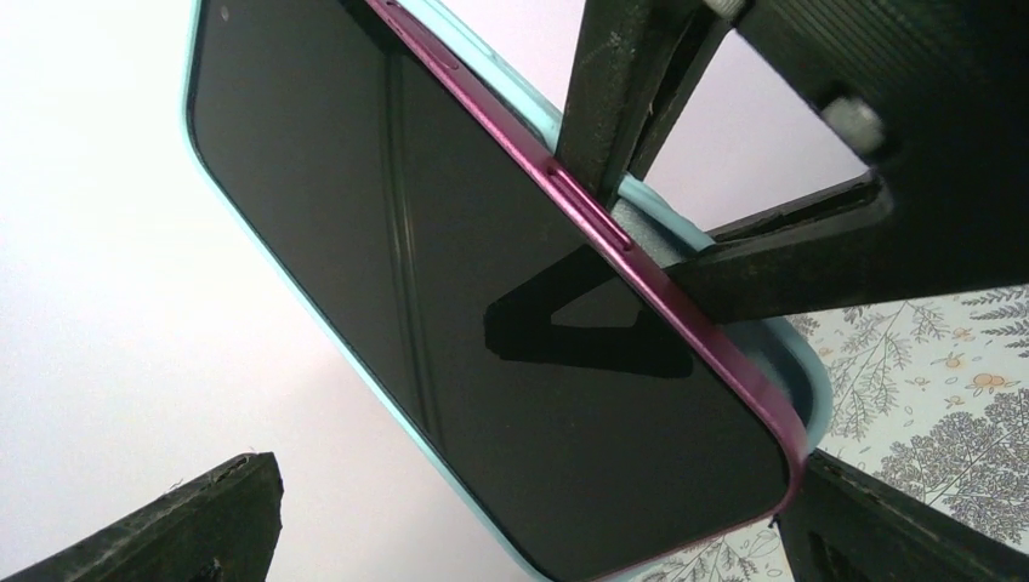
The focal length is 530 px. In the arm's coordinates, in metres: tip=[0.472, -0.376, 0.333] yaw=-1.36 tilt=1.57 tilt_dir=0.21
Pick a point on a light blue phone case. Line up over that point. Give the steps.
Light blue phone case: at (663, 230)
Spot straight below the gripper: (560, 518)
Offset right in the picture ~ 0.043 m
Offset up in the picture ~ 0.012 m
Picture right, in the arm's axes = (cos(yaw), sin(yaw)) = (cos(-1.36), sin(-1.36)) = (0.209, -0.978)
Picture up, in the arm's axes = (-sin(yaw), cos(yaw)) = (0.978, 0.209)
Move = offset right * picture right + offset up * picture up = 0.043 * (0.209, -0.978) + 0.012 * (0.978, 0.209) = (0.021, -0.040) m
Target = tip + move = (0.472, -0.376) + (0.021, -0.040) = (0.493, -0.416) m
Distance to move = sqrt(0.021**2 + (-0.040)**2) = 0.045 m
Lined up already (within 0.02 m)? 0.045 >= 0.02, so no
